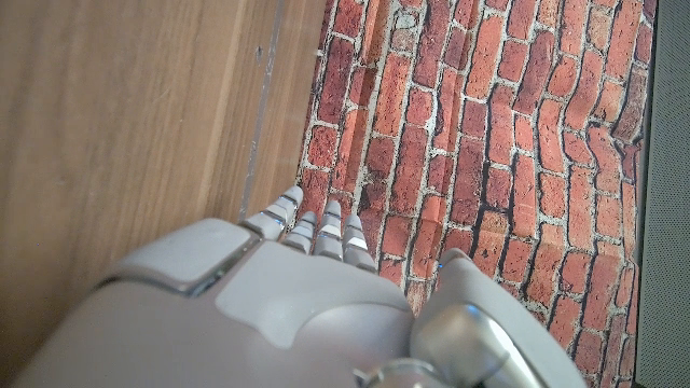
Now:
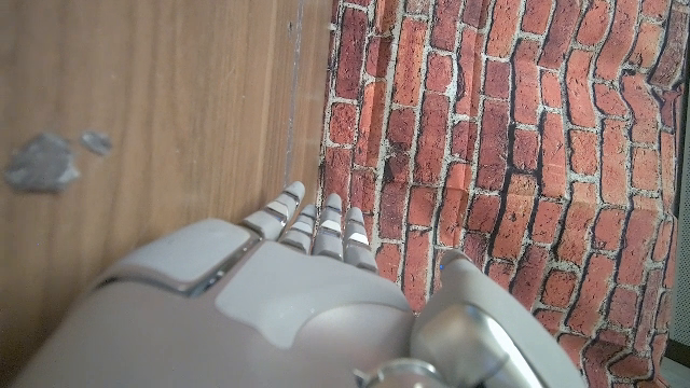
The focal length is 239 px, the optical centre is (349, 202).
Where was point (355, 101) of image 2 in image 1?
[336, 126]
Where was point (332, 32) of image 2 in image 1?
[319, 58]
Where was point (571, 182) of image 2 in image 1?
[541, 223]
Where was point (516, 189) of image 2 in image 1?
[489, 225]
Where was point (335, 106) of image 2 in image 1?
[316, 128]
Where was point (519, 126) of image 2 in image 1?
[493, 165]
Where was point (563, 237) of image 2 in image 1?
[532, 277]
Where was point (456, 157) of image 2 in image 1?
[432, 190]
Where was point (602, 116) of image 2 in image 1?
[569, 163]
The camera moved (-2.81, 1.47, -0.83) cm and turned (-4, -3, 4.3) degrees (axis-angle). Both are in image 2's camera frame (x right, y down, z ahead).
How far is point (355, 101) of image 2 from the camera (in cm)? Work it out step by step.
Same point in image 1: (336, 126)
Lens distortion: small, but non-square pixels can throw off triangulation
Estimated depth: about 53.9 cm
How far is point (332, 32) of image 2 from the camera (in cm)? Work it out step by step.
Same point in image 1: (319, 58)
Lens distortion: small, but non-square pixels can throw off triangulation
Estimated depth: about 53.4 cm
